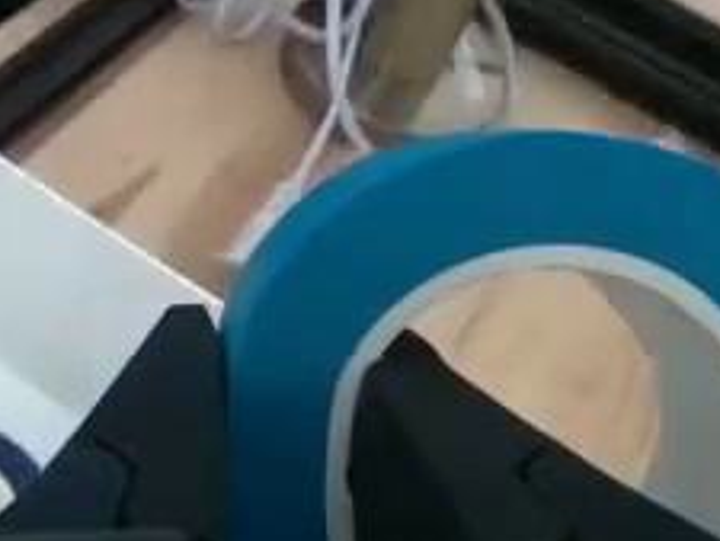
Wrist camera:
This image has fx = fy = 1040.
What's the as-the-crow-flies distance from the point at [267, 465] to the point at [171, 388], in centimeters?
1.4cm
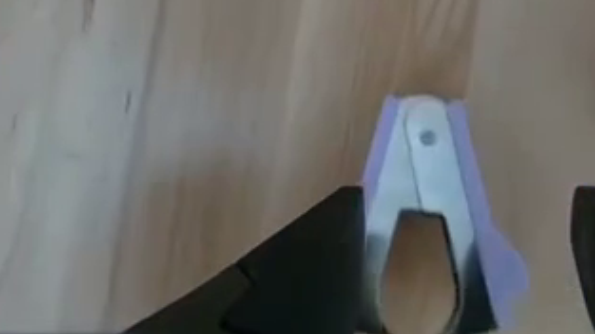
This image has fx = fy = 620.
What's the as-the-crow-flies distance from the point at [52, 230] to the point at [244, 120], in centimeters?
5.1cm
